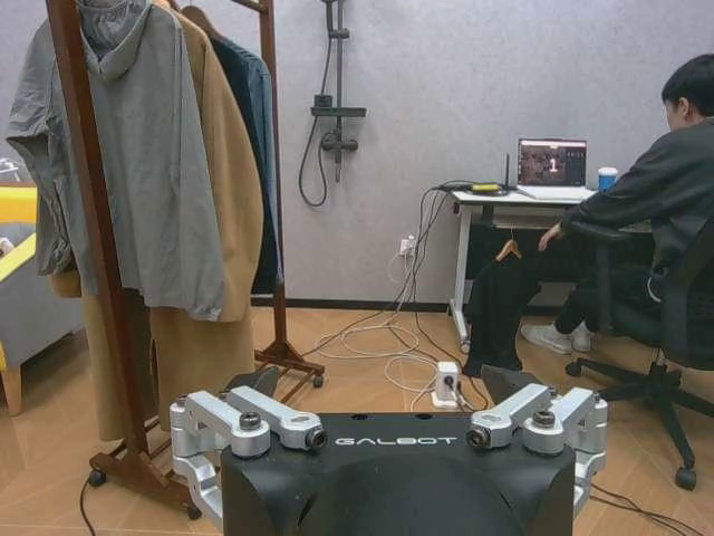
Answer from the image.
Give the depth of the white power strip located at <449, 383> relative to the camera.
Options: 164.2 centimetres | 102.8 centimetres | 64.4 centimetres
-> 164.2 centimetres
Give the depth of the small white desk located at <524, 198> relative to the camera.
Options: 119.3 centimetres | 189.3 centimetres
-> 189.3 centimetres
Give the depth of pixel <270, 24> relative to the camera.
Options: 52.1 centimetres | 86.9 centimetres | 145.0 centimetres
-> 145.0 centimetres
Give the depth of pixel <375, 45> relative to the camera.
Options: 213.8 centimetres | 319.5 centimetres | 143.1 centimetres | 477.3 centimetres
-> 213.8 centimetres
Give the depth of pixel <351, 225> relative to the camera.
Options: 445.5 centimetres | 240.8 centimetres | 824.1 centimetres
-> 240.8 centimetres
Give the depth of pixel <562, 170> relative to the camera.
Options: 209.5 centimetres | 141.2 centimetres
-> 209.5 centimetres
